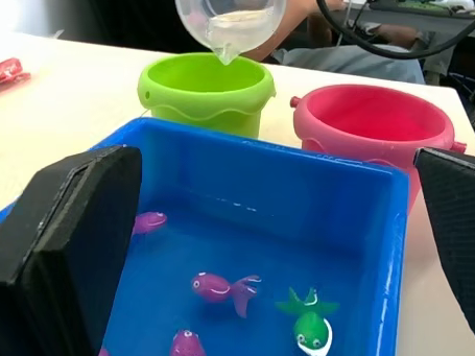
need width of the green fish at (311, 332)
Use a full sentence.
Answer:
Edge to edge, the green fish at (311, 332) spans 17 millimetres.
Camera-to-pink bucket at (376, 124) range? Use a full sentence.
Answer:
The pink bucket at (376, 124) sits 348 millimetres from the camera.
Which is the closer of the two, the green fish at (311, 332) or the blue tub at (300, 218)? Use a full sentence.
Answer:
Of the blue tub at (300, 218) and the green fish at (311, 332), the one nearer the lens is the green fish.
What distance is the lime green round bucket at (176, 93) from the camera at? Use a full sentence.
Answer:
Seen from the camera, the lime green round bucket at (176, 93) lies at a depth of 310 millimetres.
